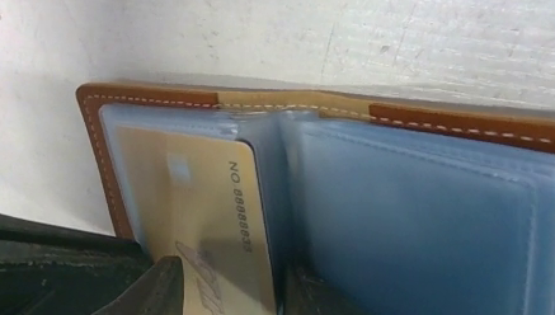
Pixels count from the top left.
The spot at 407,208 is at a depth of 10.9 cm.
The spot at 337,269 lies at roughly 12.8 cm from the camera.
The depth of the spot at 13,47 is 20.2 cm.
